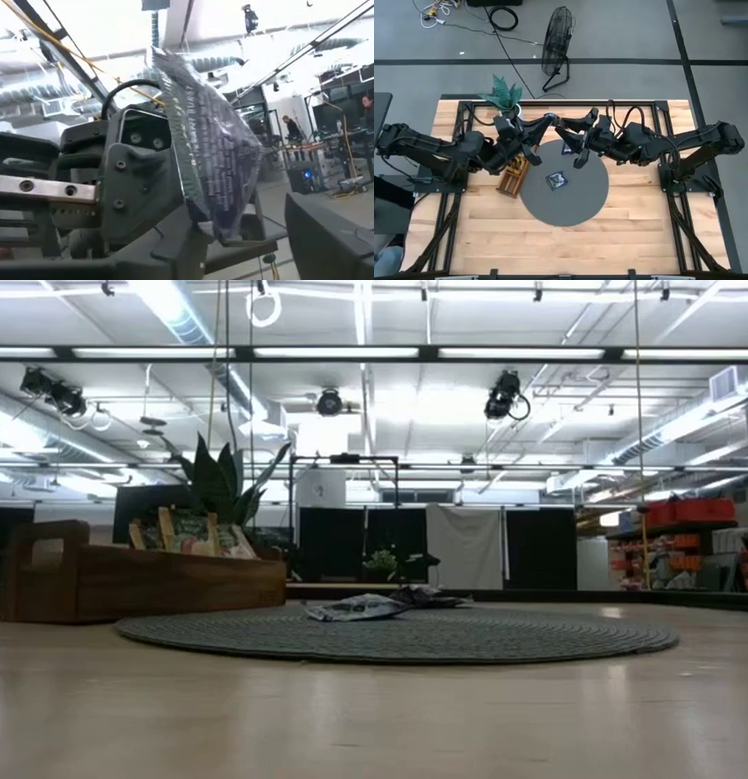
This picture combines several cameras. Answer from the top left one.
sideways alignment to the metal plate seen at [41, 191] (metres)	0.11 to the left
